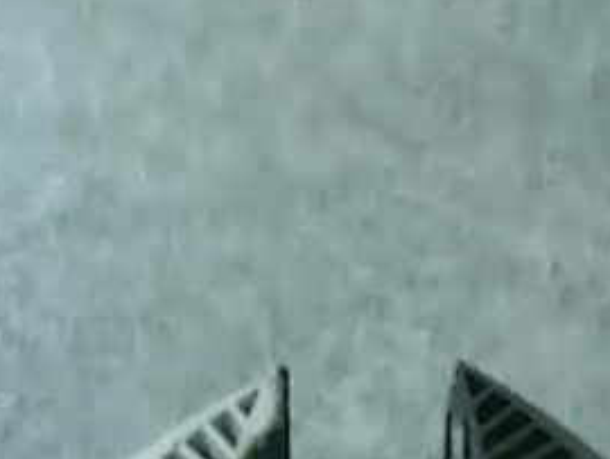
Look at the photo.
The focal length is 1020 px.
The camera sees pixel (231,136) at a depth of 25.5 cm.
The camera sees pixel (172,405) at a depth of 21.9 cm.
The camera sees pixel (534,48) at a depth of 27.5 cm.
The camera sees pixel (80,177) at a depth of 24.9 cm.
